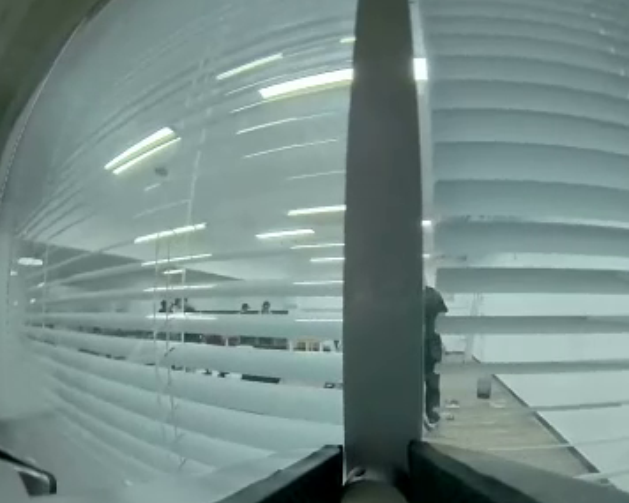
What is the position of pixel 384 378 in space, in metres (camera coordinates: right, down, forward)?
(0.026, 0.049, 0.093)

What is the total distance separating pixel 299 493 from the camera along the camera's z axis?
66mm

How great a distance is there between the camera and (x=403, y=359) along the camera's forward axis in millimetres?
93

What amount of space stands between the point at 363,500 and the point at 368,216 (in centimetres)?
11.7

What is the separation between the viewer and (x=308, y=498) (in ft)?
0.221

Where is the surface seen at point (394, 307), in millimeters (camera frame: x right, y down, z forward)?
(31, 21, 98)

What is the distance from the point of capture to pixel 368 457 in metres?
0.085

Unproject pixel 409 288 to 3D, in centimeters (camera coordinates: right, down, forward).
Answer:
(3.6, 1.4, 9.8)

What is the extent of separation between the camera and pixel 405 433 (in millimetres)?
85

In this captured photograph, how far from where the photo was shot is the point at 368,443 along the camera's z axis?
0.087 meters

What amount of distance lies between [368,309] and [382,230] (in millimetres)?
32

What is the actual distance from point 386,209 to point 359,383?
0.235 feet

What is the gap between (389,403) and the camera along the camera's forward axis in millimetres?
90

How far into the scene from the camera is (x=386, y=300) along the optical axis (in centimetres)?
9.9

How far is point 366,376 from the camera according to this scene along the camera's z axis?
3.72 inches
